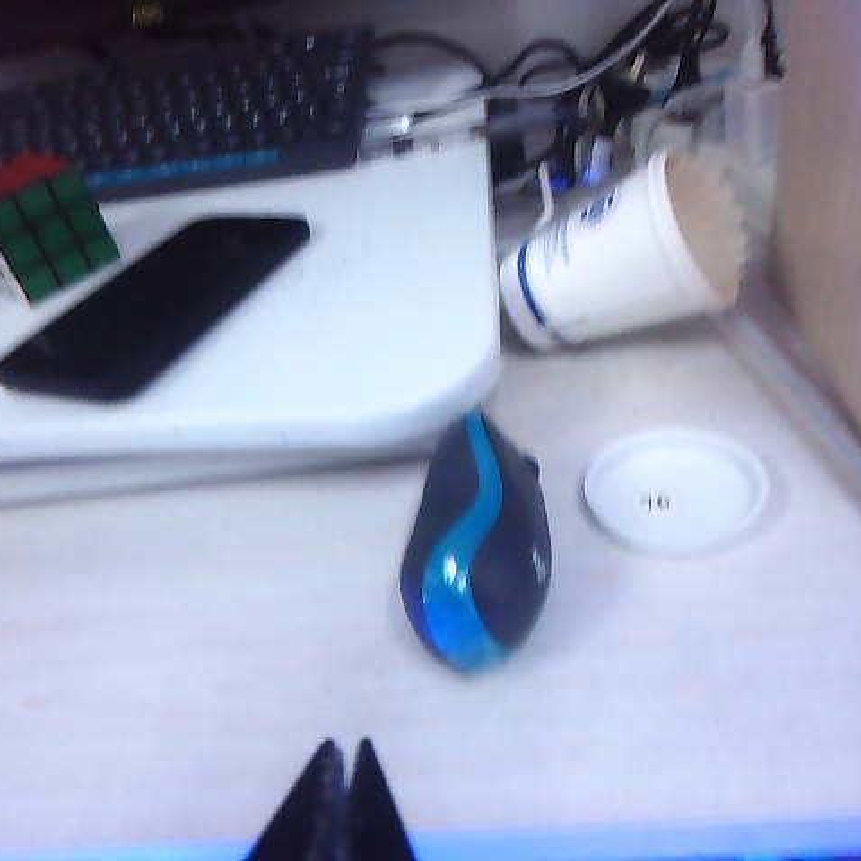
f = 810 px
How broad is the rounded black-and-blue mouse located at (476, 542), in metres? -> around 0.05 metres
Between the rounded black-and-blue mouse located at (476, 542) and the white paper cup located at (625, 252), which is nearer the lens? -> the rounded black-and-blue mouse
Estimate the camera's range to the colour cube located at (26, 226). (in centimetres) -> around 42 centimetres
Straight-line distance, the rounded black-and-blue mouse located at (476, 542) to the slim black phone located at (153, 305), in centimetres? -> around 22 centimetres
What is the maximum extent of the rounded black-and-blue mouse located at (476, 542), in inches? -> around 3 inches
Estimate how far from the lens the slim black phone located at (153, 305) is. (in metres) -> around 0.38 metres
